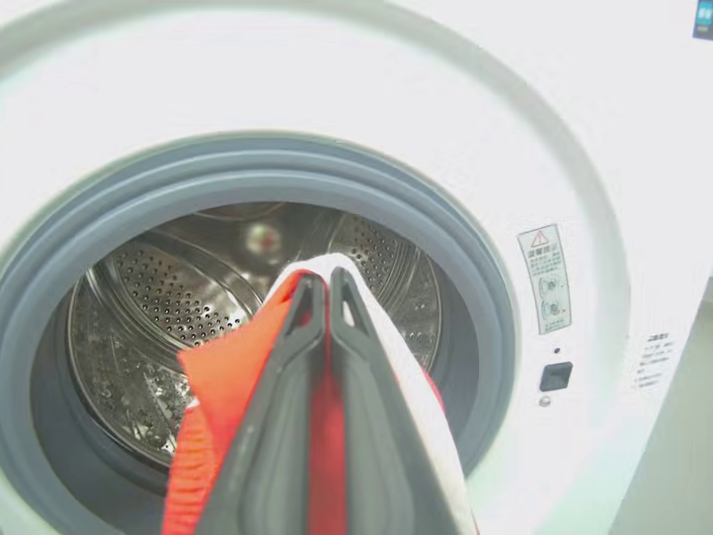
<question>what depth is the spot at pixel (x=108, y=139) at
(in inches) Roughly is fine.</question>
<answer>Approximately 6 inches.</answer>
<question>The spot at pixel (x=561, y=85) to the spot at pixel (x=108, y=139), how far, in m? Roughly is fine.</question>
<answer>Just about 0.22 metres.</answer>
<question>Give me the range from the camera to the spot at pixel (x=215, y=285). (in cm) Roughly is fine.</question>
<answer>Close to 59 centimetres.</answer>
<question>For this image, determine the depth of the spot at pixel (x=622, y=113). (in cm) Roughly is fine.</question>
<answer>Around 19 centimetres.</answer>
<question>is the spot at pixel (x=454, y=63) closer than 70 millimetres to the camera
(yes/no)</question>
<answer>No</answer>
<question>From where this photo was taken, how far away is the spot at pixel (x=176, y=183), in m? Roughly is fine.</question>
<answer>Looks like 0.17 metres.</answer>
